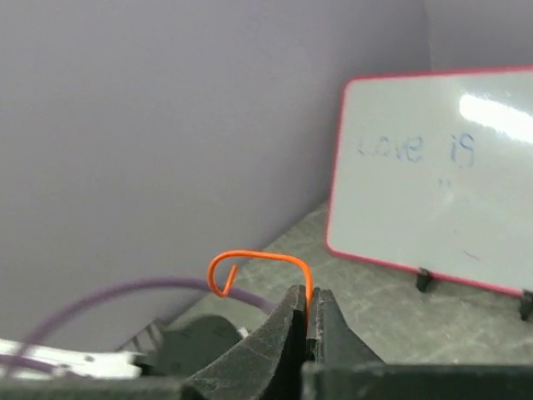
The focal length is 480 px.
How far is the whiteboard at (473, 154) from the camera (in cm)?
67.0
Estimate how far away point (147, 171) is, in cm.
70.9
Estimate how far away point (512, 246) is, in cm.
63.7
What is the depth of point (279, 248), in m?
0.880
